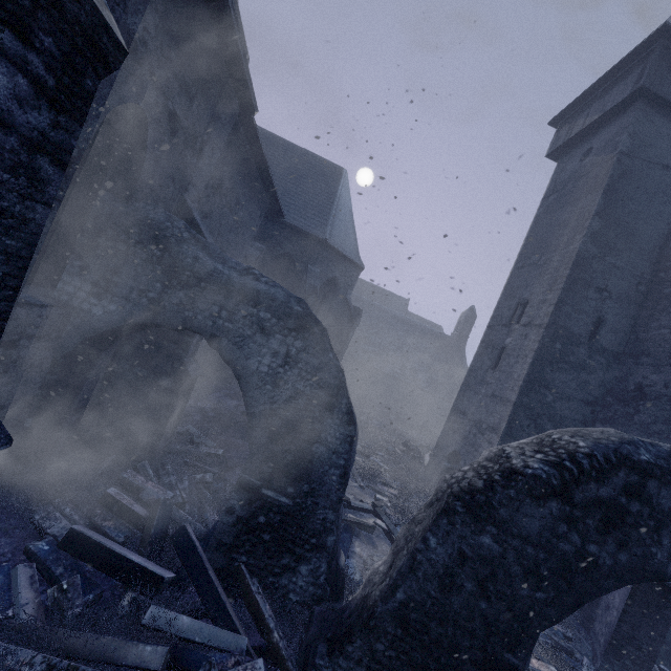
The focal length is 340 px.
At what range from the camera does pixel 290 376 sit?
4465 millimetres

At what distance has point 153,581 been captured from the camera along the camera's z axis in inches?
145

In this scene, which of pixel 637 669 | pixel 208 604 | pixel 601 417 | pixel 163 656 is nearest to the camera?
pixel 163 656

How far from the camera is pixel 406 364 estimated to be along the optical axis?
31.1 m

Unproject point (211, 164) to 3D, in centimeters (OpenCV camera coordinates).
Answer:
(-239, -330, 645)

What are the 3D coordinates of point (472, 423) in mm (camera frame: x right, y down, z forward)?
(4492, 2874, 11016)

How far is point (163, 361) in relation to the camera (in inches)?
235

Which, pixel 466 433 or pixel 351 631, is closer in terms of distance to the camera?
pixel 351 631

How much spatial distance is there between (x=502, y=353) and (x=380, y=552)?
723cm

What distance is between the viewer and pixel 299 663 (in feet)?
12.2

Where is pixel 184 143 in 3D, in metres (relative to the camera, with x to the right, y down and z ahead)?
(-2.41, -3.06, 5.34)

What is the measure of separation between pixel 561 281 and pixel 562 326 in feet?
4.35

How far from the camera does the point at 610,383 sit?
964 centimetres

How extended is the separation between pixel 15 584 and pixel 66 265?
370 cm

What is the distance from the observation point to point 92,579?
12.4 feet

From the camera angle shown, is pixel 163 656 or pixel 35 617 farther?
pixel 35 617

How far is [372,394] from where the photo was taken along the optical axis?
29.6m

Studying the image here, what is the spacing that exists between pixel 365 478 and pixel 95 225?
938 centimetres

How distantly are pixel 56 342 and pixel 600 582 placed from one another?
6.80 meters

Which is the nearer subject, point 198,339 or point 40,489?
point 40,489

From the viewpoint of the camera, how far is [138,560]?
3.84m

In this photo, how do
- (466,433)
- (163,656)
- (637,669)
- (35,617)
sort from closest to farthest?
(163,656)
(35,617)
(637,669)
(466,433)

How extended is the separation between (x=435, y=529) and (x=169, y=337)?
5.12 m
